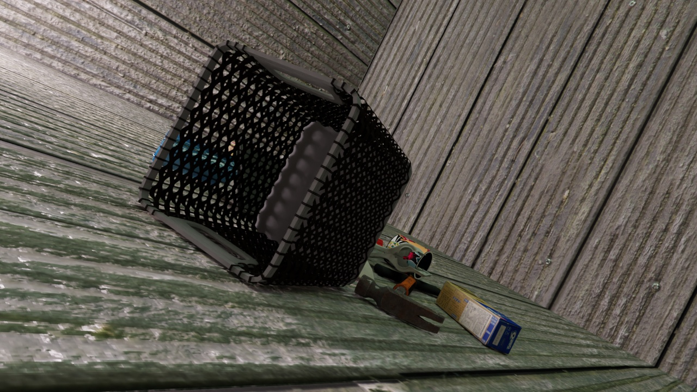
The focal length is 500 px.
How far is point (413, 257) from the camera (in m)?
1.260
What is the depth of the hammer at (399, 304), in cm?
88.7
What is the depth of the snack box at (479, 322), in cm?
95.8
